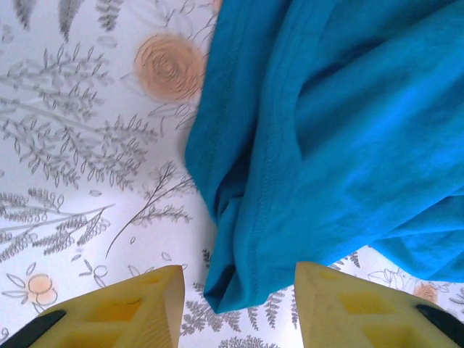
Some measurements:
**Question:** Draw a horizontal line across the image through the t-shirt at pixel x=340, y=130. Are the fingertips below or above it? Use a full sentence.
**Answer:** In the image, the fingertips are below the t-shirt at pixel x=340, y=130.

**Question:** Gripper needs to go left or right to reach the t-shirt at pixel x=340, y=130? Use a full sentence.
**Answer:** To line up with the t-shirt at pixel x=340, y=130, the gripper must shift right.

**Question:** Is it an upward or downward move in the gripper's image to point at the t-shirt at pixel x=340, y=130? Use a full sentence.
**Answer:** Pointing the TCP at the t-shirt at pixel x=340, y=130 means moving it in the image up.

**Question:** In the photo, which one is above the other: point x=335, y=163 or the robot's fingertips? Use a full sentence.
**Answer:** In the photo, point x=335, y=163 is above the robot's fingertips.

